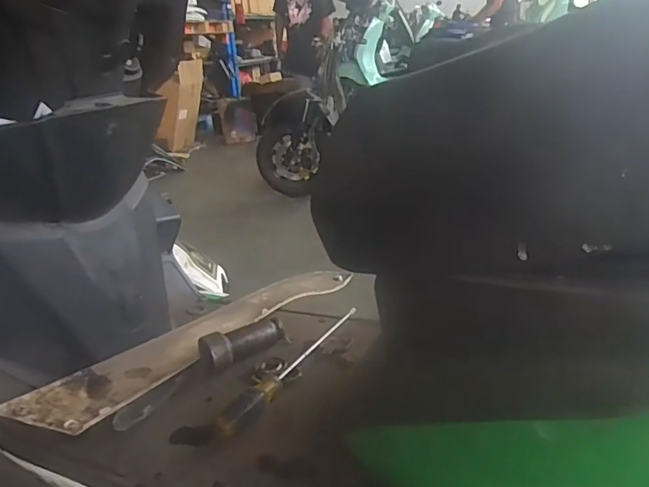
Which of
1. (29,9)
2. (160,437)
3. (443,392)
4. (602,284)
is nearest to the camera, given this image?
(602,284)

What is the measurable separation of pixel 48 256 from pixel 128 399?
22.8cm

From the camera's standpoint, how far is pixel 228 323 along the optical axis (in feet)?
2.81

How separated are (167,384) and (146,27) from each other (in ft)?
1.64

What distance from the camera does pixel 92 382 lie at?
686mm

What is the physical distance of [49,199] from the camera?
2.080 feet

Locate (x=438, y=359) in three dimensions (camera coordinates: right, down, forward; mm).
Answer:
(89, 91, 378)

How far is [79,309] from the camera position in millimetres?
711

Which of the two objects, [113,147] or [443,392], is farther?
[113,147]

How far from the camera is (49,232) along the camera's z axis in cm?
67.2

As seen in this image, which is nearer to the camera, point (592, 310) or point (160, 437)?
point (592, 310)

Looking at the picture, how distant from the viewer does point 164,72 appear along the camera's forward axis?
0.74 meters

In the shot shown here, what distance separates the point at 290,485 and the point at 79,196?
0.47m

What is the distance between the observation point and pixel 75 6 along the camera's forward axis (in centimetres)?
53.1

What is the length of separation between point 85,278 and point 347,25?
2062mm

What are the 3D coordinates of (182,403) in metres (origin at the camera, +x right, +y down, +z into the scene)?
(-0.192, 0.216, 0.652)

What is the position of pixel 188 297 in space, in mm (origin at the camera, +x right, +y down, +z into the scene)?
(-268, 106, 950)

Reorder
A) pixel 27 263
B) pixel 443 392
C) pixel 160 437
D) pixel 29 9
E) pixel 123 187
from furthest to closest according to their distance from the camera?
pixel 123 187
pixel 27 263
pixel 160 437
pixel 29 9
pixel 443 392

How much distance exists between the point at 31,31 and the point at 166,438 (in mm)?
509

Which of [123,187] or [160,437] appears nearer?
[160,437]

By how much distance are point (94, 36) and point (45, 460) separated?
20.39 inches

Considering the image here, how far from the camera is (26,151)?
0.56m

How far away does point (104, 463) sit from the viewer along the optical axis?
587 mm
